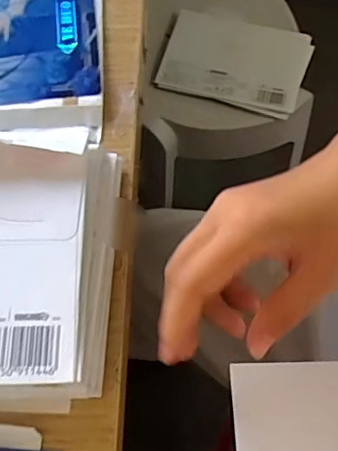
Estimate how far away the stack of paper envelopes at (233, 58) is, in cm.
66.4
